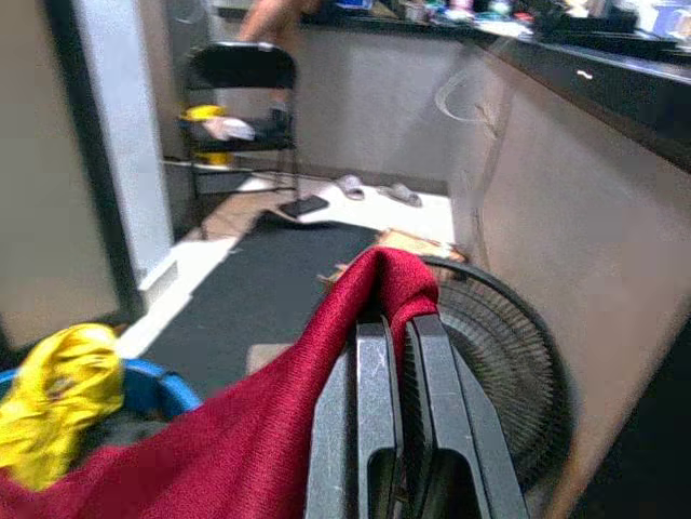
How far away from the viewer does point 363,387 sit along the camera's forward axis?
0.074 m

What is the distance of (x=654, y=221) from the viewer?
41.6 cm

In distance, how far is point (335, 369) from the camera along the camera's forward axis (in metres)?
0.081

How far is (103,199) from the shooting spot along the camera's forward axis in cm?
110.4

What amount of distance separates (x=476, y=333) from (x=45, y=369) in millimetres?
483

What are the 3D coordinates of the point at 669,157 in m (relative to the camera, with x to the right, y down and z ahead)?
(0.298, -0.091, 0.402)

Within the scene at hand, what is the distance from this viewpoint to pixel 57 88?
94.8 centimetres

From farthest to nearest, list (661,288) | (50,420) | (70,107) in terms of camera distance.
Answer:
1. (70,107)
2. (50,420)
3. (661,288)

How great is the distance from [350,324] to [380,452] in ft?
0.100

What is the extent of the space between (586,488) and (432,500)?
44.2 cm

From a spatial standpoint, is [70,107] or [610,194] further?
[70,107]

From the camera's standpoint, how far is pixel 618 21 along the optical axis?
90.0 cm

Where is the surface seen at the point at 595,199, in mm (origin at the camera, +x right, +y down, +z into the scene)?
(311, -71, 544)

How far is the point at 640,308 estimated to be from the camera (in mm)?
417

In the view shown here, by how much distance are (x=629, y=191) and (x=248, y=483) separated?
0.518 metres

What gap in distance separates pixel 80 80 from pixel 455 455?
1.170 metres

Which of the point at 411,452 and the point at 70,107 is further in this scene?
the point at 70,107

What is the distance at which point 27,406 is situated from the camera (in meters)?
0.455

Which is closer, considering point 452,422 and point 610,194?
point 452,422

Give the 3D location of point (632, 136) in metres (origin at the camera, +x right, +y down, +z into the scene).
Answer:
(0.310, -0.129, 0.471)

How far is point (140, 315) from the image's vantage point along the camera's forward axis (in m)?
1.303

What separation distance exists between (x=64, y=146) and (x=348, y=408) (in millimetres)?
1157

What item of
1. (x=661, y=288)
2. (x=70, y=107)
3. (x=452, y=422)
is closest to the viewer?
(x=452, y=422)
